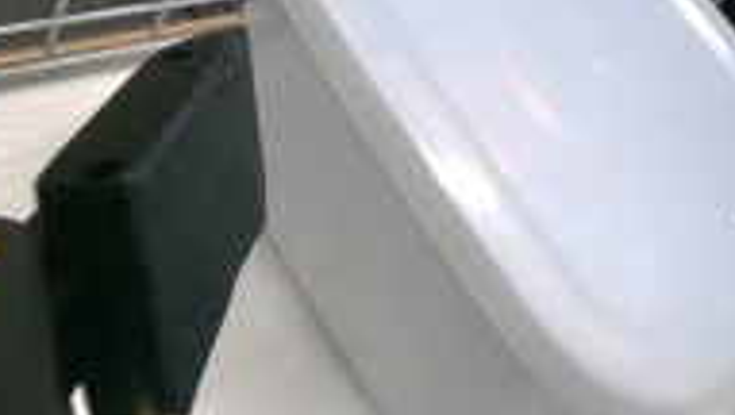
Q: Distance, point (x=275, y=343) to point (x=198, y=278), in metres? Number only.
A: 0.301
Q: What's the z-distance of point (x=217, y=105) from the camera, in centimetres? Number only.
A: 10.0
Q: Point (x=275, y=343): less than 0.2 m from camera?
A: No
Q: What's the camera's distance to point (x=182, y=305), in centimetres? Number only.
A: 9.1
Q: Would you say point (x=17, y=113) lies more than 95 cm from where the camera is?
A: No
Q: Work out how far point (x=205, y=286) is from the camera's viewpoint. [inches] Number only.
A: 3.9
